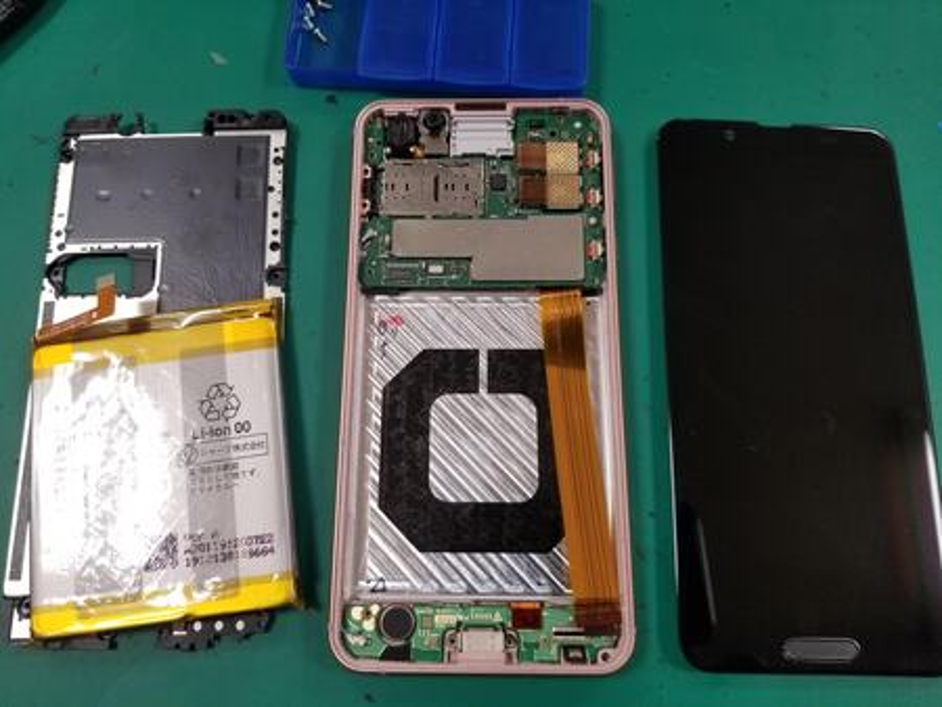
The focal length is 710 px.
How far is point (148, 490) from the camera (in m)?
0.182
